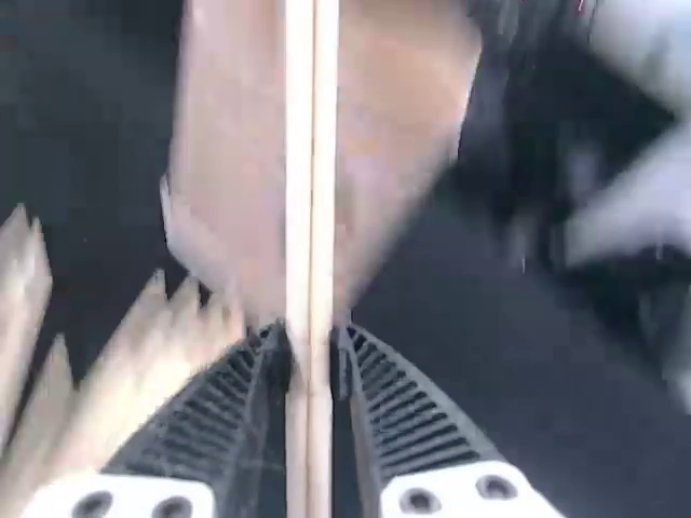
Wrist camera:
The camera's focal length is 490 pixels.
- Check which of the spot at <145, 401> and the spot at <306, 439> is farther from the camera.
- the spot at <145, 401>
